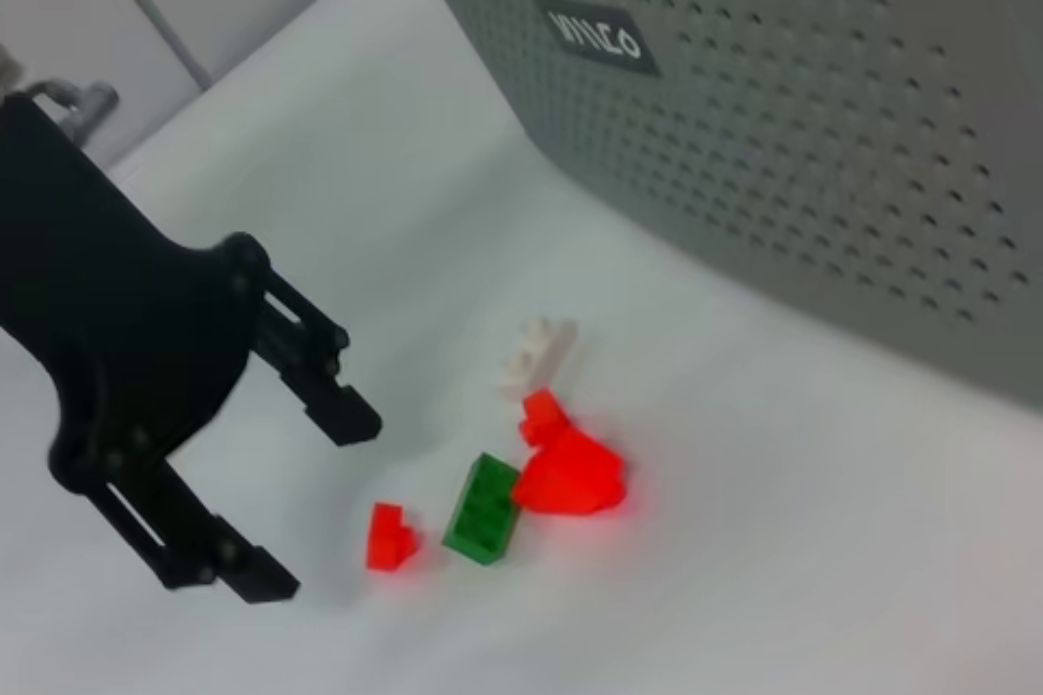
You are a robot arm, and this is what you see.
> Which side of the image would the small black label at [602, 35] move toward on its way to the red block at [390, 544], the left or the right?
left
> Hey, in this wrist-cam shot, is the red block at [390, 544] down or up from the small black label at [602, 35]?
down
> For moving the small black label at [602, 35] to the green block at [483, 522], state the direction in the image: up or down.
down
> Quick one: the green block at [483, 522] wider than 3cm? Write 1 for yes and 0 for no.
0
